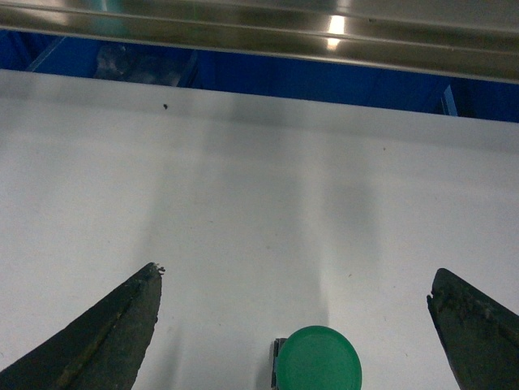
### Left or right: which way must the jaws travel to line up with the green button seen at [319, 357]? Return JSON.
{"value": "right"}

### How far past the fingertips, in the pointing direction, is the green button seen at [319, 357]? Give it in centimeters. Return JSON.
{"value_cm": 1.1}

